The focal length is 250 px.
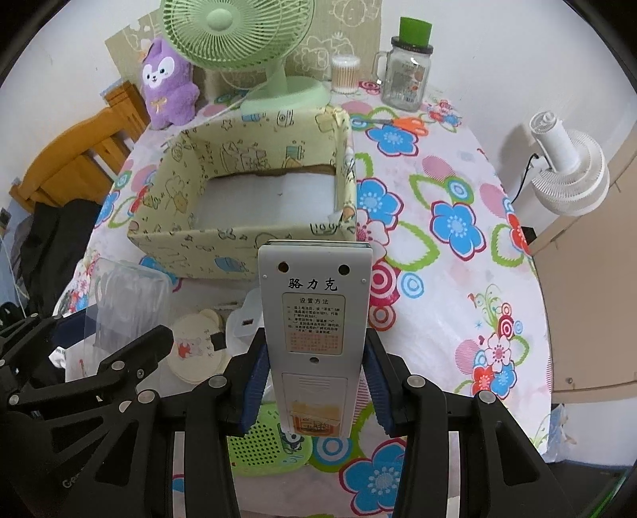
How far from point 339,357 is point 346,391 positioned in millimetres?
21

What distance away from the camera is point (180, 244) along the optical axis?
17.1 centimetres

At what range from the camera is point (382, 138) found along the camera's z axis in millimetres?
329

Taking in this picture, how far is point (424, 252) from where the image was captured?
254mm

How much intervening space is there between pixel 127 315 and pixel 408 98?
484 mm

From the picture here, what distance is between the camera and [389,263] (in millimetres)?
252

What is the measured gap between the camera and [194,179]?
0.26m

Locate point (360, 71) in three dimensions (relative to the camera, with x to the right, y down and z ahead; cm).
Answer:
(9.7, -44.0, 39.7)

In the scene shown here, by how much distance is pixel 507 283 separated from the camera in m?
0.23

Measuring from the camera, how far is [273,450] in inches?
7.13

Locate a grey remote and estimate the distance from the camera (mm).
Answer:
[315, 318], 98 mm

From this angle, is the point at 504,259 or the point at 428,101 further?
the point at 428,101

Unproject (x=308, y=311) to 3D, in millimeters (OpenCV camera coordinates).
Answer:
(-3, 16, 97)

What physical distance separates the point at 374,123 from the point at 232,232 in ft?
1.08

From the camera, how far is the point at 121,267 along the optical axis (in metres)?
0.12

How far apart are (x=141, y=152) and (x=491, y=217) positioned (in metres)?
0.65

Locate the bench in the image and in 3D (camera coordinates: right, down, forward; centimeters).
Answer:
(438, 279), at (13.1, 0.7, 24.2)

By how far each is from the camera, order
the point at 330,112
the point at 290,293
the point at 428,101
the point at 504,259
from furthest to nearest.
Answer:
1. the point at 428,101
2. the point at 504,259
3. the point at 330,112
4. the point at 290,293

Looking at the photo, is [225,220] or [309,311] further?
[225,220]
